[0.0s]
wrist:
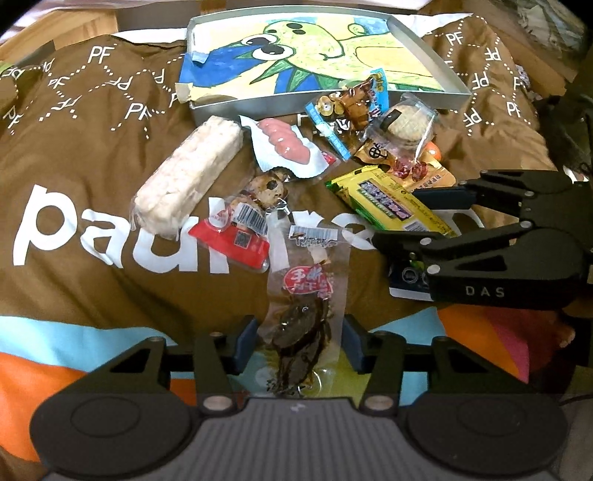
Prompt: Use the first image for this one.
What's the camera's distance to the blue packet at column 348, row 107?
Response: 23.7 centimetres

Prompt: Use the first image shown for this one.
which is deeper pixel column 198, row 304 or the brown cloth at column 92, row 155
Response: the brown cloth at column 92, row 155

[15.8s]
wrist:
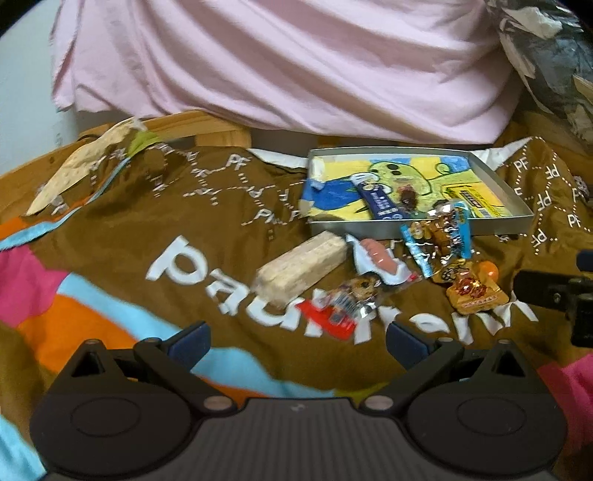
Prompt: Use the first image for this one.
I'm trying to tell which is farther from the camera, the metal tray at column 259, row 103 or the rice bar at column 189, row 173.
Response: the metal tray

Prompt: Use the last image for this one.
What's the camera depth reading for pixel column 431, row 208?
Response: 38.9 centimetres

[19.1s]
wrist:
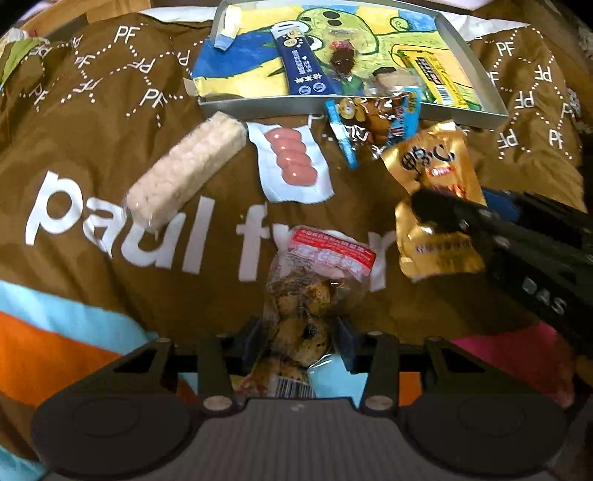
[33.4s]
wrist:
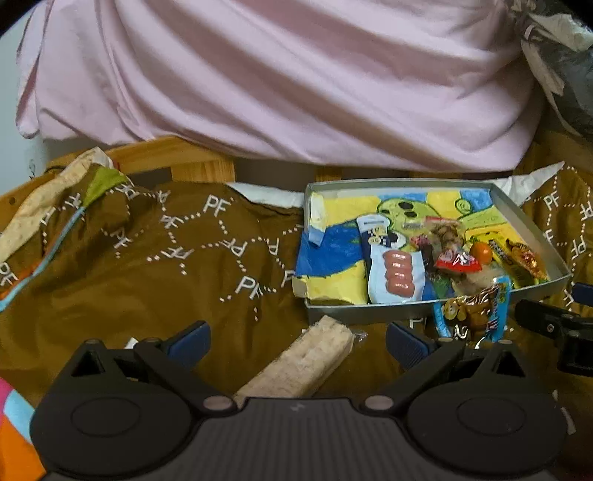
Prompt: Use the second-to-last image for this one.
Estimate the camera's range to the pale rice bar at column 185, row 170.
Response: 19.5 centimetres

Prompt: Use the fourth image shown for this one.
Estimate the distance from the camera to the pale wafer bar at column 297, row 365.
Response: 19.8 centimetres

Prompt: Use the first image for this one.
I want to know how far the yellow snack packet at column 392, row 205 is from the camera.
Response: 19.9 centimetres

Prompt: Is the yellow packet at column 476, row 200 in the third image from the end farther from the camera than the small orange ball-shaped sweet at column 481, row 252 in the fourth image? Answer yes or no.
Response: yes

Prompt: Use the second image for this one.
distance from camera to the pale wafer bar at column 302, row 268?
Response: 26.3 centimetres

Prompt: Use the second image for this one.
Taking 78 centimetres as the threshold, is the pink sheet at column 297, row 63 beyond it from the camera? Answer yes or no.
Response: no

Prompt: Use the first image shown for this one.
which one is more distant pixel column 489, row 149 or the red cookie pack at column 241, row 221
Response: pixel column 489, row 149

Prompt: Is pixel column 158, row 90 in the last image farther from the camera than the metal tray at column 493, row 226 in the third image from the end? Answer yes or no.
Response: yes

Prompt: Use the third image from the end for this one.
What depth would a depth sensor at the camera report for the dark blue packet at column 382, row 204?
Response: 37.9 centimetres

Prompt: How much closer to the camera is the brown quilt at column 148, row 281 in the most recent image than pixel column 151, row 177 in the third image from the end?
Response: 11.8 centimetres

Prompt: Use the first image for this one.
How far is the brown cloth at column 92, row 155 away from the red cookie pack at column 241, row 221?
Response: 16.4 centimetres

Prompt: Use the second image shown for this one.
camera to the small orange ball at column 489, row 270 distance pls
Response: 26.2 centimetres

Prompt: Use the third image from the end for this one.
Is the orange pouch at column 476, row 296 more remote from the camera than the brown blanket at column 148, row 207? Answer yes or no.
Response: no

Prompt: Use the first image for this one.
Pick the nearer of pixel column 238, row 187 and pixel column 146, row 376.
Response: pixel column 146, row 376

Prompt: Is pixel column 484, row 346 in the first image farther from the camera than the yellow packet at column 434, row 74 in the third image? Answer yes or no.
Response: no

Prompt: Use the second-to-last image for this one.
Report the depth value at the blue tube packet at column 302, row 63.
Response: 24.8 centimetres

